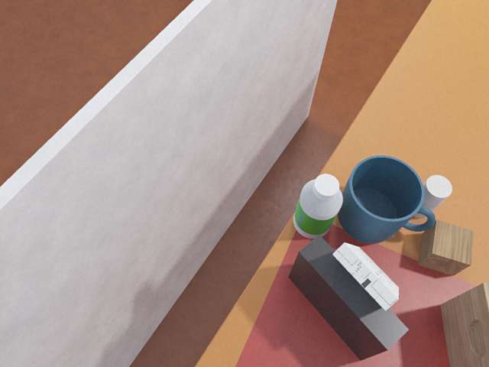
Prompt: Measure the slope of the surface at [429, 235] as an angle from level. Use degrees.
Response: 90

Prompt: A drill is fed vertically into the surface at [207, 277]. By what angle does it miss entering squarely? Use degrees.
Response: 0

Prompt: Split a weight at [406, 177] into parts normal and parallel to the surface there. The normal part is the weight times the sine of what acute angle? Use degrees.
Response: 1

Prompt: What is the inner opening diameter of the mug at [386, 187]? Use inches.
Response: 3.5

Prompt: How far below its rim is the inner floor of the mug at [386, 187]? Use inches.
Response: 3.3

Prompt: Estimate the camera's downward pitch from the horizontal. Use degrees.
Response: 62

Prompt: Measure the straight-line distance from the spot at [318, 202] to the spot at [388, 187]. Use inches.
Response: 5.9

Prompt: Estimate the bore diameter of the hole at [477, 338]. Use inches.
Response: 1.6

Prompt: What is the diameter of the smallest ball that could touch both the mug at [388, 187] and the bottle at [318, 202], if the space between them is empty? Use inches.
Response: 0.3

